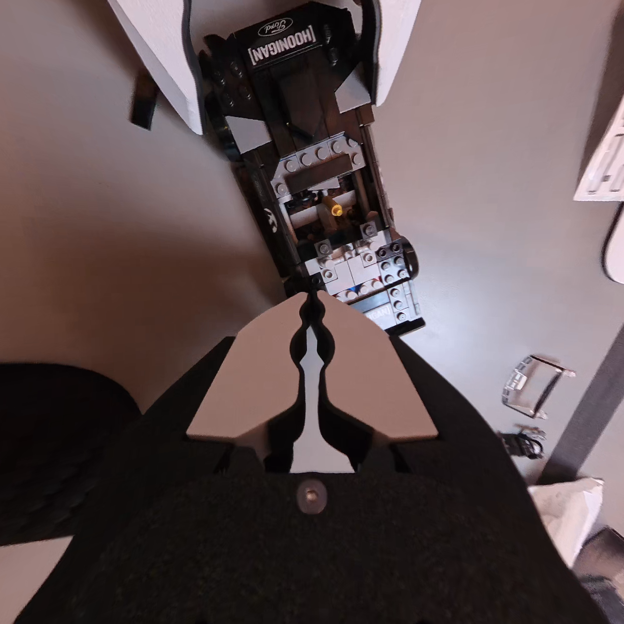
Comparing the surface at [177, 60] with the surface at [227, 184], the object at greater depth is the surface at [227, 184].
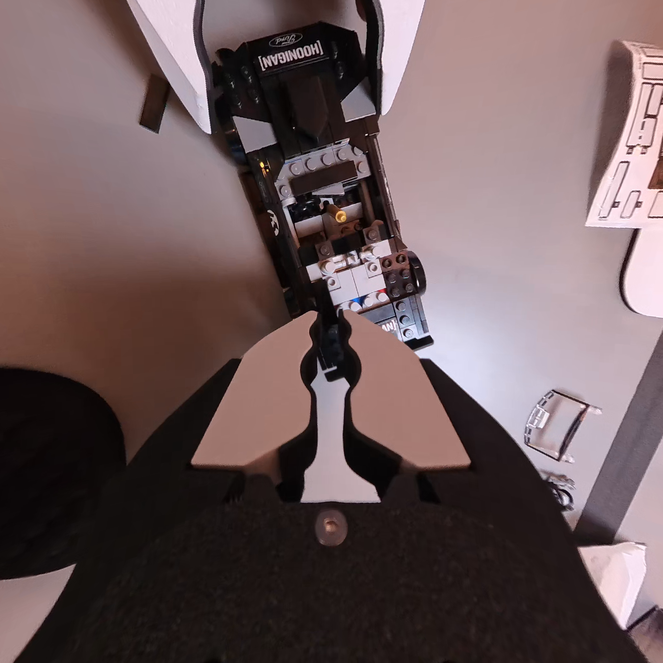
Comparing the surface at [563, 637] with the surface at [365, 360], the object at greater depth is the surface at [365, 360].
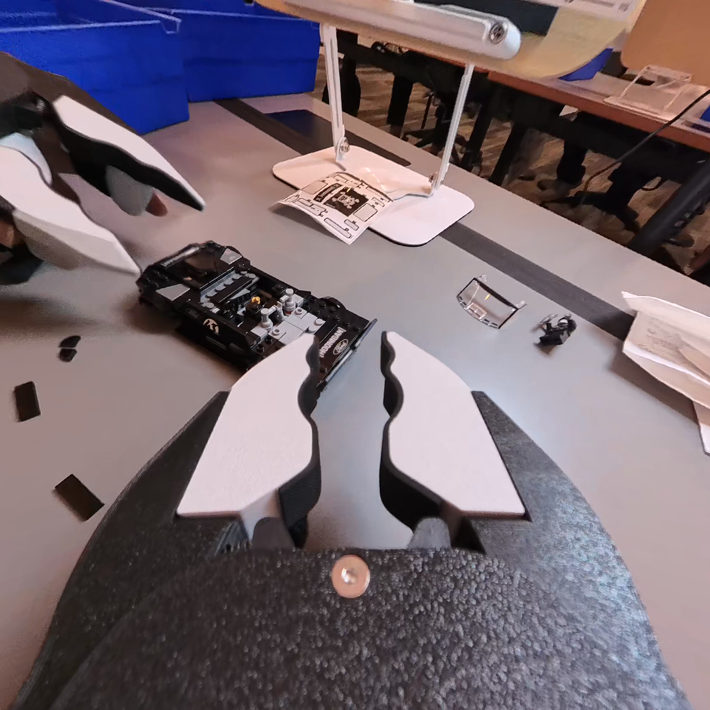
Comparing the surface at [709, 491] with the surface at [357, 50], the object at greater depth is the surface at [357, 50].
